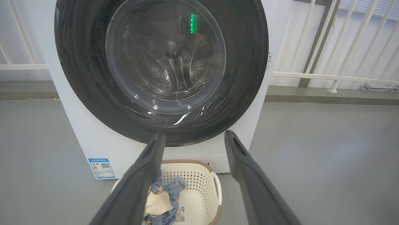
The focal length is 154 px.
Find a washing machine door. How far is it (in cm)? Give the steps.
Pixel: (81, 78)
Endpoints: (64, 73), (264, 73)
Apparent span = 264 - 64 = 200 px
Real span ≈ 45.7 cm
Distance from the camera = focal length · real span / apparent span = 154 · 45.7 / 200 = 35.2 cm
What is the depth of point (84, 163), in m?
0.622
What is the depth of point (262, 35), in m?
0.319
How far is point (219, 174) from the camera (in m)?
0.627
